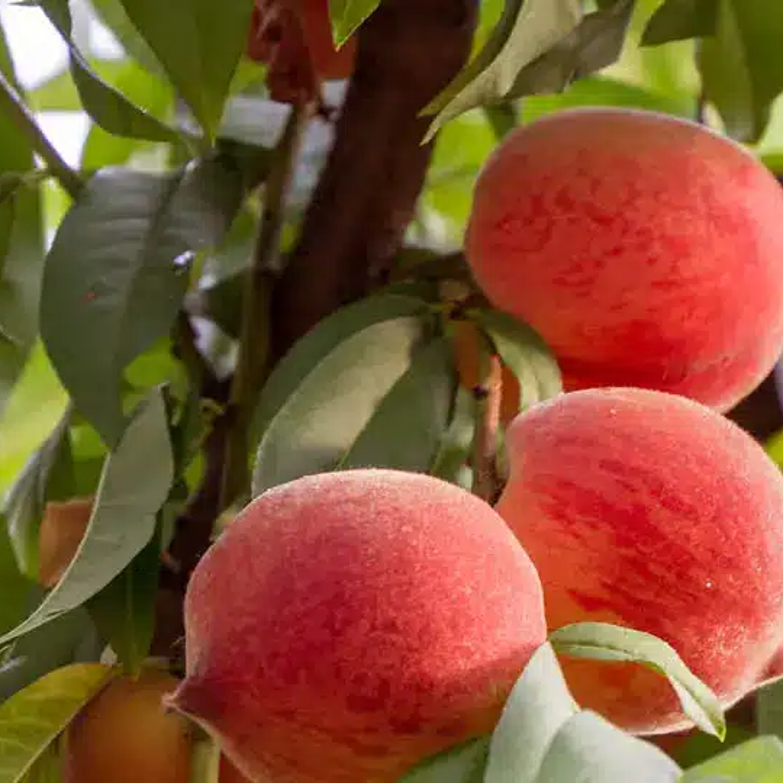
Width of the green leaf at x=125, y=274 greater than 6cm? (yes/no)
no
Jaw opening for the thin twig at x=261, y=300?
about 0.6cm
